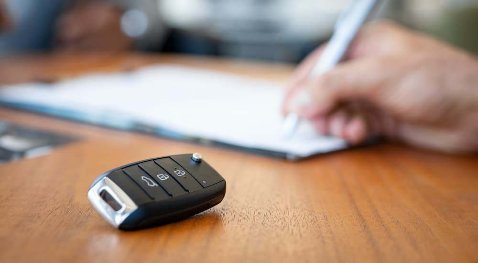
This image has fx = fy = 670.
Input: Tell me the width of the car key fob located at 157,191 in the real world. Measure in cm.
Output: 3 cm
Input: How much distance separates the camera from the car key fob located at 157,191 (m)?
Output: 0.33 m
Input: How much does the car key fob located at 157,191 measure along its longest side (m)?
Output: 0.07 m
